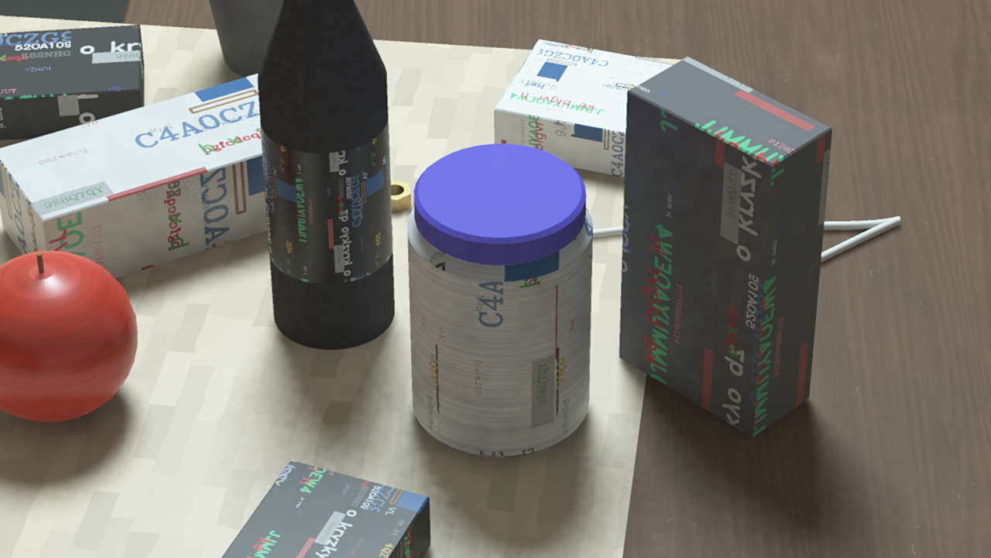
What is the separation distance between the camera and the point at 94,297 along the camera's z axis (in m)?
1.208

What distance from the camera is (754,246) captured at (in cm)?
117.0

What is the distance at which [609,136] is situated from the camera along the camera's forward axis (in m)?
1.388

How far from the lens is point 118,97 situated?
1.423 metres

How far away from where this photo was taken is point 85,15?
9.932 feet

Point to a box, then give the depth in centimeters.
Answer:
[142, 181], 131.5 centimeters

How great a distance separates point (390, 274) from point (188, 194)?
11.7 centimetres

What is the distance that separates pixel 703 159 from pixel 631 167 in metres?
0.049

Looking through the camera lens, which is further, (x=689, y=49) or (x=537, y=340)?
(x=689, y=49)

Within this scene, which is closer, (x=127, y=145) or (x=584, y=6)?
(x=127, y=145)

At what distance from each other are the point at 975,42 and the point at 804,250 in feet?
1.204

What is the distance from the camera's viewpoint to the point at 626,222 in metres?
1.228

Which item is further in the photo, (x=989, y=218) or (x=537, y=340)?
(x=989, y=218)

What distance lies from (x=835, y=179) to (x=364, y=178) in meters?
0.293

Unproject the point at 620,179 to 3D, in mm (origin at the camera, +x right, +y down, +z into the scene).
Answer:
(66, -53, 1400)

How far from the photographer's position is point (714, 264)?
1.195 metres

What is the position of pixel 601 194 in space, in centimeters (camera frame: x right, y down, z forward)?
(5.6, -4.4, 138.9)

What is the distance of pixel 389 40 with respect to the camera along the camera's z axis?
59.54 inches
